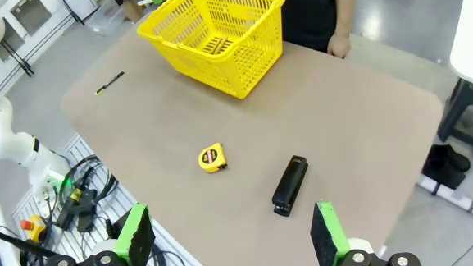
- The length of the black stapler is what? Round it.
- 0.12 meters
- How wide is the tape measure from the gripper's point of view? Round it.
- 0.06 meters
